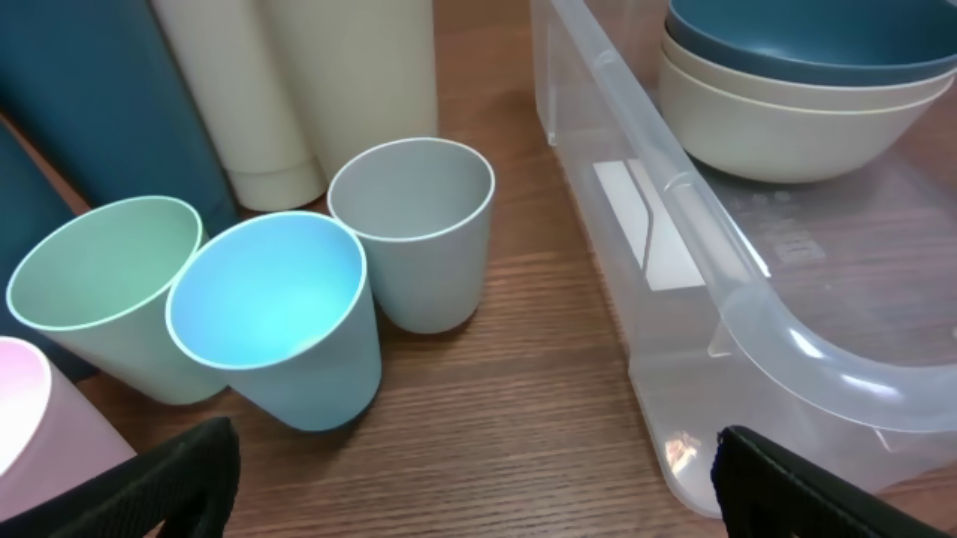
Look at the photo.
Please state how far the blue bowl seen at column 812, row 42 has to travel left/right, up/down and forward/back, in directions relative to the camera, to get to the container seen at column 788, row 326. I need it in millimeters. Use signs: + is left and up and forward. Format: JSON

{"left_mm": 174, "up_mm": -184, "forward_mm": -244}

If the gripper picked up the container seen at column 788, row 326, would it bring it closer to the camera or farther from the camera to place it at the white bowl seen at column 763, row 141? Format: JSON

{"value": "farther"}

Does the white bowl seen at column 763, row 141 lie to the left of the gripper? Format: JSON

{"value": false}

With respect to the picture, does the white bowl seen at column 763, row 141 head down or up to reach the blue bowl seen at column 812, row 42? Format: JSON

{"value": "up"}

